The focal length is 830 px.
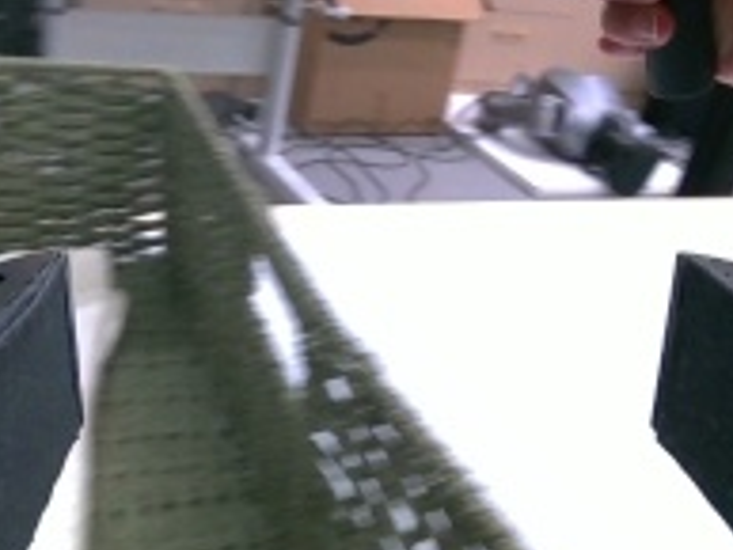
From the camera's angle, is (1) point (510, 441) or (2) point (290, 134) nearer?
(1) point (510, 441)

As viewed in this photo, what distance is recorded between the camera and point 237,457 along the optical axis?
34.7 cm

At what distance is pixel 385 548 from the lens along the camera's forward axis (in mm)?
236

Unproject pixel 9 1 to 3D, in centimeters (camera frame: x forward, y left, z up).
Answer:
(254.5, 115.2, 88.3)

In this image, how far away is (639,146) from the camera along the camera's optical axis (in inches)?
100.63

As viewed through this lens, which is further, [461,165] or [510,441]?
[461,165]

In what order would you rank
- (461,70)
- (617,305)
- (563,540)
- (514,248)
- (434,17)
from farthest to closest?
1. (461,70)
2. (434,17)
3. (514,248)
4. (617,305)
5. (563,540)

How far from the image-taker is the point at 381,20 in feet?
8.382

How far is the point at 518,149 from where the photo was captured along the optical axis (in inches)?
110.57

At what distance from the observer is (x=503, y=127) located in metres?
2.883

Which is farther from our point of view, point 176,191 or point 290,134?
point 290,134

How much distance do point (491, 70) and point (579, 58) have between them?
0.403 metres

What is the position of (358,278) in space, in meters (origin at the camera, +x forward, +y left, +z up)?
(0.516, 0.006, -0.002)

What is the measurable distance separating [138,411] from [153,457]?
29 mm

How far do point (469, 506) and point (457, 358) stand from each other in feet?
0.845

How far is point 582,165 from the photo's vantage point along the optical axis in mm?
2739

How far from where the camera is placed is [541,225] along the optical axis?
64.7cm

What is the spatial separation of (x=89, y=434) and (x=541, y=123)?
2.571 m

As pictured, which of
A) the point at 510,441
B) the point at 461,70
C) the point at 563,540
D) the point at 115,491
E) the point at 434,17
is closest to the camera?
the point at 115,491

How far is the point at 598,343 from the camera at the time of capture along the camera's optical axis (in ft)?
1.650

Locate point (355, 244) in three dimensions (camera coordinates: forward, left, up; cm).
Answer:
(55.7, 0.9, 2.1)

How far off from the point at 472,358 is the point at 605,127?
2.386 metres

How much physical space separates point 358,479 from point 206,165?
0.172m
